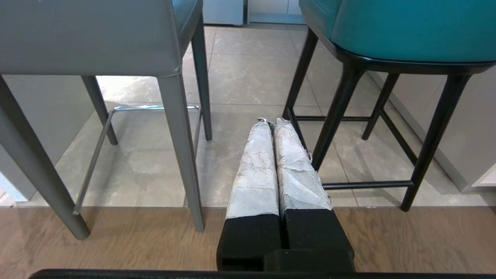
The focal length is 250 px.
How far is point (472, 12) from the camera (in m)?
0.412
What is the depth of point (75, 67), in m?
0.406
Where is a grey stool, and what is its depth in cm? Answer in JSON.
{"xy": [85, 38], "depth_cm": 37.5}
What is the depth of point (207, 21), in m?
2.060
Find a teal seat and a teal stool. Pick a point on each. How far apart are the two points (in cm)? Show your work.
Teal seat: at (403, 30), depth: about 43.7 cm
Teal stool: at (422, 37), depth: about 44.4 cm
Gap in the image plane: about 4.0 cm
Depth gap = 44.4 - 43.7 = 0.7 cm
Straight-line distance = sqrt(gap in the image plane^2 + depth gap^2) = sqrt(4.0^2 + 0.7^2) = 4.1 cm
